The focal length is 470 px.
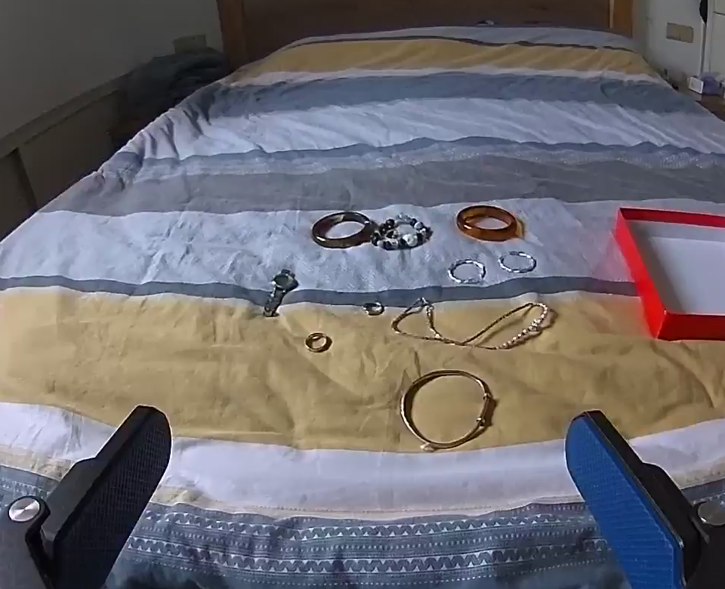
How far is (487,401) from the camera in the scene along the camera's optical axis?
0.342m

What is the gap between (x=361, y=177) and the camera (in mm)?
710

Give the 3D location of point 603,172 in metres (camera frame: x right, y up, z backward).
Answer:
(0.392, 0.195, -0.667)

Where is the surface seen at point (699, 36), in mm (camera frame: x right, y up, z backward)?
(1673, 1259, -1586)

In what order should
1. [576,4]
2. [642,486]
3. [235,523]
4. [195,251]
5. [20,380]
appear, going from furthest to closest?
[576,4], [195,251], [20,380], [235,523], [642,486]

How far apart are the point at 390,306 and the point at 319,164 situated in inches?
15.92

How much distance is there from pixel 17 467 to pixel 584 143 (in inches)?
38.02

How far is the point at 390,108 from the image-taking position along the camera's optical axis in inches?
40.53

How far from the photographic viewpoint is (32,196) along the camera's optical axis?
1303 millimetres

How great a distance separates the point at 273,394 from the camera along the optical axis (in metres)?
0.377

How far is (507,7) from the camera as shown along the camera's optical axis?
1628 millimetres

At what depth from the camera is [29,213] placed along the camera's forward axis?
4.262 feet

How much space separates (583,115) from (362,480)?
98.2 cm

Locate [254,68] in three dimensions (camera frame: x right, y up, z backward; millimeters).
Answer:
(-398, 825, -1533)

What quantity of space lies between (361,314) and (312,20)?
5.776ft

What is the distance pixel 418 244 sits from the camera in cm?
53.6

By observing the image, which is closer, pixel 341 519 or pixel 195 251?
pixel 341 519

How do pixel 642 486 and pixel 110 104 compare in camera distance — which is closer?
pixel 642 486

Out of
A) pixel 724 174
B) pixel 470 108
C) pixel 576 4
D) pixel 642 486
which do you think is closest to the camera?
pixel 642 486

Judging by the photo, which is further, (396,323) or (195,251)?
(195,251)

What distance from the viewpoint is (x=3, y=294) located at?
20.01 inches

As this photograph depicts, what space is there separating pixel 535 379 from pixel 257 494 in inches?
9.13

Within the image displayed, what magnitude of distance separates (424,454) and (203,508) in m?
0.160
